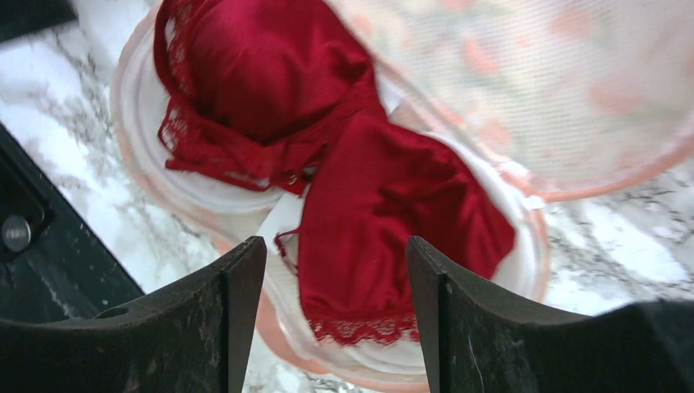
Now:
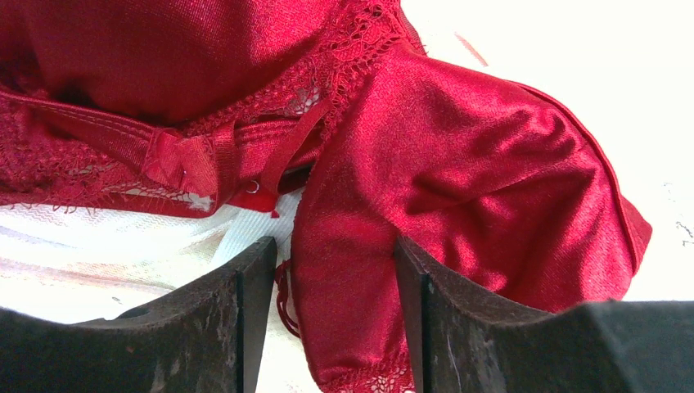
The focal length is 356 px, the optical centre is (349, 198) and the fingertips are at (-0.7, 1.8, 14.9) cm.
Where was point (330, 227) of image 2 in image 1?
[326, 211]
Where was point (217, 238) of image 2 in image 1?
[267, 211]
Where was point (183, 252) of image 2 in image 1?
[248, 216]
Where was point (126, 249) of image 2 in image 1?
[222, 208]
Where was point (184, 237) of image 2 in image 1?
[251, 206]
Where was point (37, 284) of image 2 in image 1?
[177, 220]
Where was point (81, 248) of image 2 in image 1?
[204, 198]
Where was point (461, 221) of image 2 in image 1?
[405, 217]
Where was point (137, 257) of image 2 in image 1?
[226, 215]
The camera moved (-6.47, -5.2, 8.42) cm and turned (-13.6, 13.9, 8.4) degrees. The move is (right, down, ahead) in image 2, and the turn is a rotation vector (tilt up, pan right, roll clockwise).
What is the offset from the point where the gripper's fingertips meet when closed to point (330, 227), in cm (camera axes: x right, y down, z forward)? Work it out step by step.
Match in image 1: (326, 211)
Lens distortion: small
Corrected for the turn = (326, 211) rotated by (13.6, -13.9, -8.4) degrees = (231, 134)
Disparity in x = 231 − 330 = -99 px
Pixels from centre = 231 − 349 = -118 px
Depth = (focal length × move right − pixels from centre × move ahead) / disparity = (356 × (-6.47) − (-118) × 8.42) / (-99) = (-2303.32 − (-993.56)) / (-99) = -1309.76 / (-99) = 13.2 cm
Right of the camera = (x − centre x) × depth / focal length = (330 − 349) × 13.2 / 356 = -0.7 cm
Down from the camera = (y − centre y) × depth / focal length = (227 − 198) × 13.2 / 356 = 1.1 cm
Offset = (right, down, depth) − fingertips = (-0.7, 1.1, 13.2) − (-0.7, 1.8, 14.9) = (0.0, -0.7, -1.7) cm
Between the fingers? no
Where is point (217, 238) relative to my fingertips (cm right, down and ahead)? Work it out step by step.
Match in image 1: (267, 211)
Lens distortion: small
Corrected for the turn = (267, 211) rotated by (13.6, -13.9, -8.4) degrees = (163, 143)
Disparity in y = 143 − 238 = -95 px
Pixels from centre = 143 − 198 = -55 px
Depth = (focal length × move down − pixels from centre × move ahead) / disparity = (356 × (-5.2) − (-55) × 8.42) / (-95) = (-1851.2 − (-463.1)) / (-95) = -1388.1 / (-95) = 14.6 cm
Right of the camera = (x − centre x) × depth / focal length = (217 − 349) × 14.6 / 356 = -5.4 cm
Down from the camera = (y − centre y) × depth / focal length = (238 − 198) × 14.6 / 356 = 1.6 cm
Offset = (right, down, depth) − fingertips = (-5.4, 1.6, 14.6) − (-0.7, 1.8, 14.9) = (-4.7, -0.2, -0.3) cm
Between the fingers? maybe
